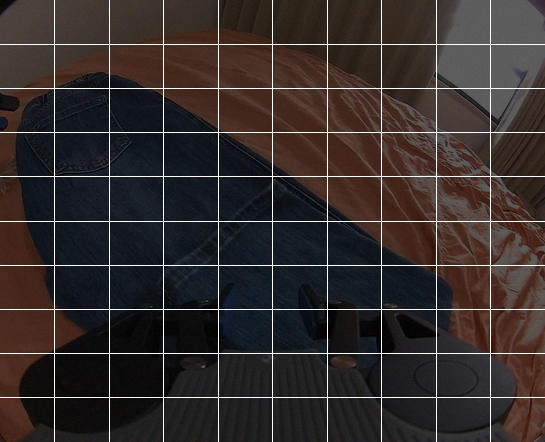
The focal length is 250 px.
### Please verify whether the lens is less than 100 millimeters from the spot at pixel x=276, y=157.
no

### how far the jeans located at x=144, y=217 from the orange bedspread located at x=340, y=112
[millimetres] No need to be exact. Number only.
439

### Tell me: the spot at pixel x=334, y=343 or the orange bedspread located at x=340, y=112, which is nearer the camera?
spot at pixel x=334, y=343

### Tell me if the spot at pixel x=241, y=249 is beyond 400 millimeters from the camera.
no

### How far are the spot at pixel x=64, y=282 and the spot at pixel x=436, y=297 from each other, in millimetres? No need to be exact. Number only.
368

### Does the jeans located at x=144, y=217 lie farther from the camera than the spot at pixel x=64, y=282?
yes

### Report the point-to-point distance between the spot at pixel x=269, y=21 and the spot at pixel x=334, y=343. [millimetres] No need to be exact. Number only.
1746

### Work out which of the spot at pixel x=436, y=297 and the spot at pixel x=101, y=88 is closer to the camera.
spot at pixel x=436, y=297

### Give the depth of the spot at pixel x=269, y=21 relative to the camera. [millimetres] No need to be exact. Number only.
1202

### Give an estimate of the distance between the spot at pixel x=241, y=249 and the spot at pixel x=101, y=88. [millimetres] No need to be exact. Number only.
329

